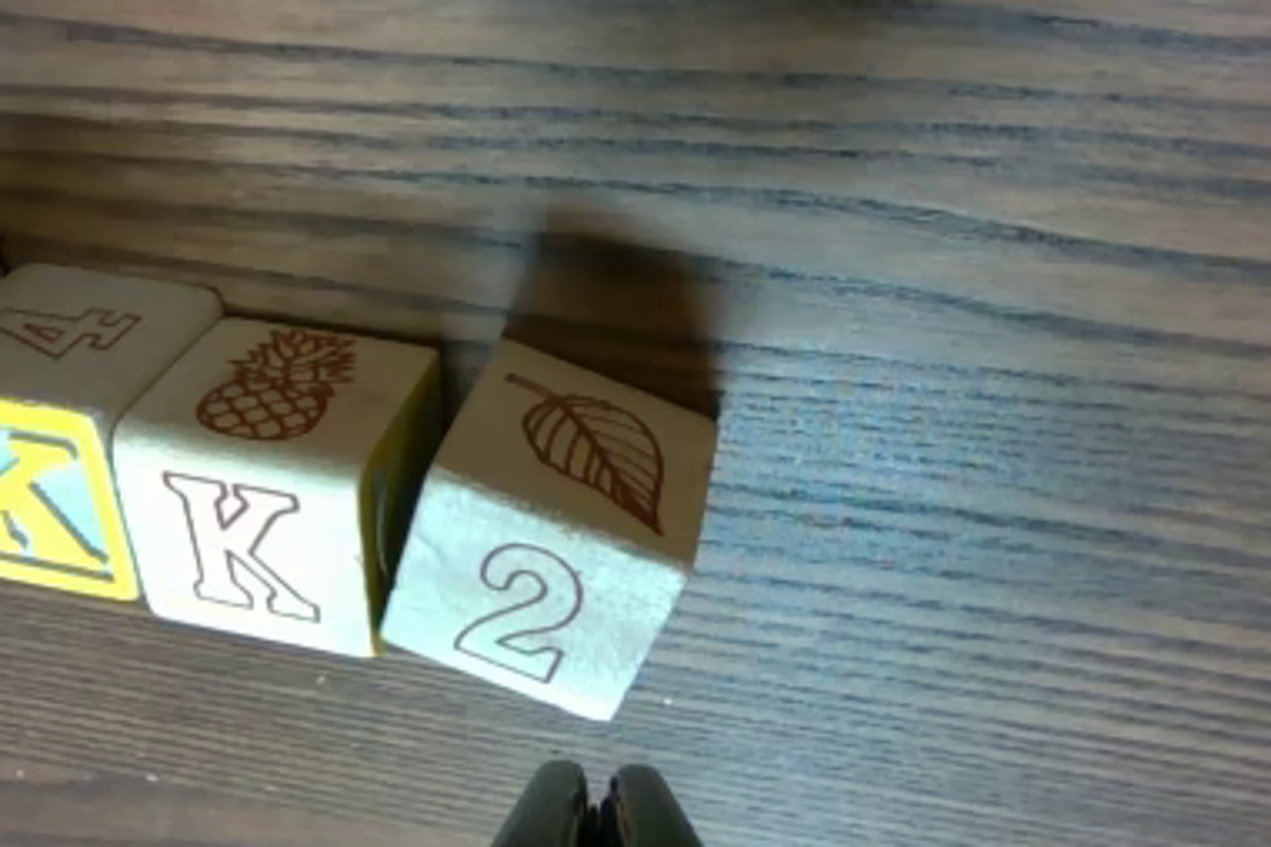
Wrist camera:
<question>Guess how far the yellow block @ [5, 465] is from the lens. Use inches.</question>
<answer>Roughly 5 in from the viewpoint.</answer>
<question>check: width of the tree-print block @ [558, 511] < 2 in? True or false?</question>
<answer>True.</answer>
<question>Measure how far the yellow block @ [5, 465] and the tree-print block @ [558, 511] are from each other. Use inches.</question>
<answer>Around 3 in.</answer>
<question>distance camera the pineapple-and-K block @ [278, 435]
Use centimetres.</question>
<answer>It's roughly 12 cm from the lens.</answer>
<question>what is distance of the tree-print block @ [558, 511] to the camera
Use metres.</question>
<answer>Its depth is about 0.12 m.</answer>
